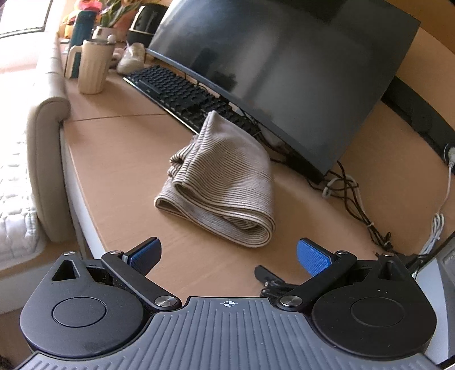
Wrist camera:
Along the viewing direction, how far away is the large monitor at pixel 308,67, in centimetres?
34.6
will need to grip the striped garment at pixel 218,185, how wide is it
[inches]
5.8
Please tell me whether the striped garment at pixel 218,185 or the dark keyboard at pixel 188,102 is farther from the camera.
dark keyboard
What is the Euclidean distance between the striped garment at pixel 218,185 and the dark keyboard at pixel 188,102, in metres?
0.307
